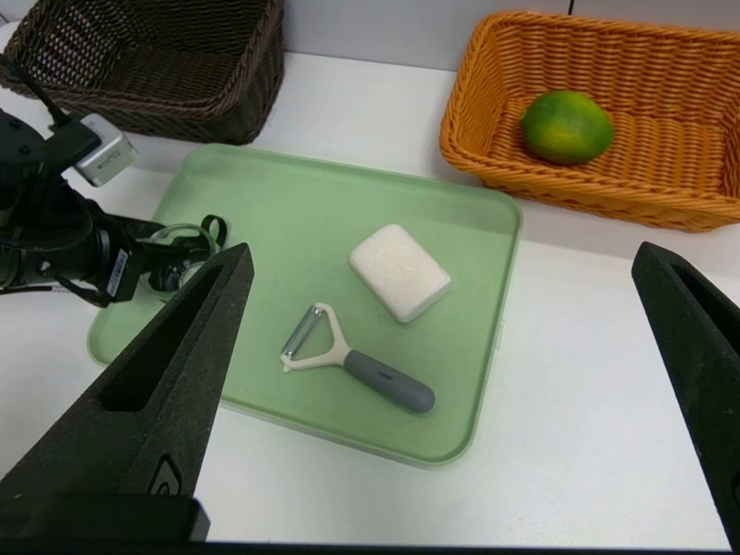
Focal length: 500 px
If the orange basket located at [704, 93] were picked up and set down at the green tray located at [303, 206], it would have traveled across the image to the left.
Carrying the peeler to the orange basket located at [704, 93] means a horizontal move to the right in the frame.
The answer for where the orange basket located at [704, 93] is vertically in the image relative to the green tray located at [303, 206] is up.
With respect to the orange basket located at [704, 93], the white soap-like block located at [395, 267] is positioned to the left in the frame.
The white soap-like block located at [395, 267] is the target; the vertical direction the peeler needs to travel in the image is up.
